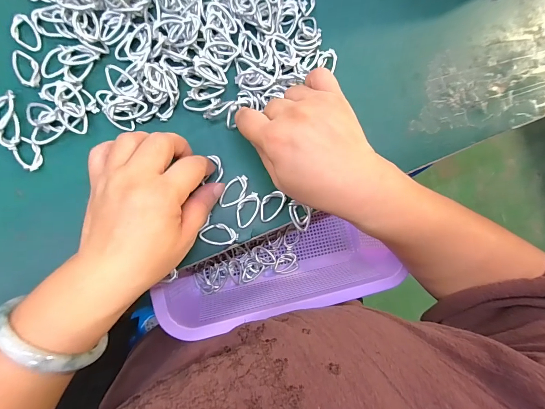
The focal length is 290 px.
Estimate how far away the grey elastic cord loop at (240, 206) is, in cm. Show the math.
Endpoints: (250, 194), (245, 227)
True span: about 3.0 cm
Apparent span = sqrt((250 - 245)^2 + (227 - 194)^2) = 33 px
Depth = focal length * true span / apparent span = 290 * 3.0 / 33 = 26.4 cm
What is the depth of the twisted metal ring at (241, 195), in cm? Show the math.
Endpoints: (241, 176), (228, 206)
True span: about 3.0 cm
Apparent span = sqrt((241 - 228)^2 + (206 - 176)^2) = 33 px
Depth = focal length * true span / apparent span = 290 * 3.0 / 33 = 26.4 cm
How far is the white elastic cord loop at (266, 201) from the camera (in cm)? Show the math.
Endpoints: (280, 191), (261, 220)
True span: about 3.2 cm
Apparent span = sqrt((280 - 261)^2 + (220 - 191)^2) = 35 px
Depth = focal length * true span / apparent span = 290 * 3.2 / 35 = 26.5 cm
